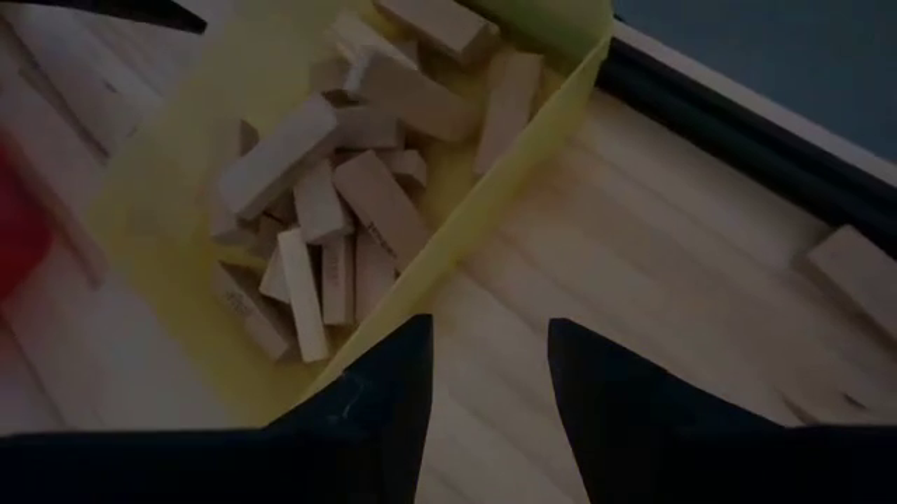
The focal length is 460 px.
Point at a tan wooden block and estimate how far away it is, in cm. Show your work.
Pixel: (384, 210)
Edges: (362, 224), (405, 193)
Size in the image = √((405 - 362)² + (224 - 193)²) = 53 px
Real size ≈ 2.8 cm
Distance from the camera = focal length · real size / size in the image = 460 · 2.8 / 53 = 24.3 cm
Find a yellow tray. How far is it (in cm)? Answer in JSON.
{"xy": [482, 196], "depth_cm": 21.2}
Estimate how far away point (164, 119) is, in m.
0.260
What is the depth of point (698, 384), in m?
0.218
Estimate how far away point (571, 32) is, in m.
0.227
